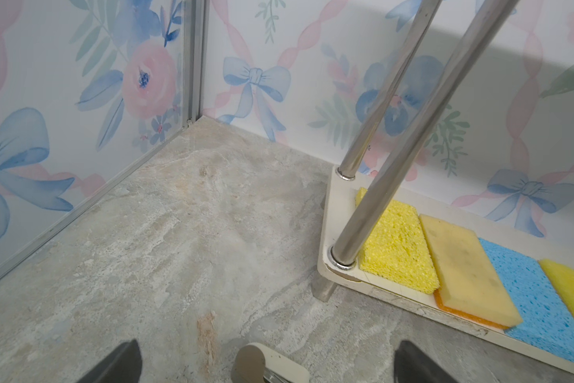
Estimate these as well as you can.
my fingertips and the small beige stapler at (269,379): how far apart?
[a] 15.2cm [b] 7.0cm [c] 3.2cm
[a]
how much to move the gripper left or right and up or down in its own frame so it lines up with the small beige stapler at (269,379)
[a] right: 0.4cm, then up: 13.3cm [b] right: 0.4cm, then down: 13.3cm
[b]
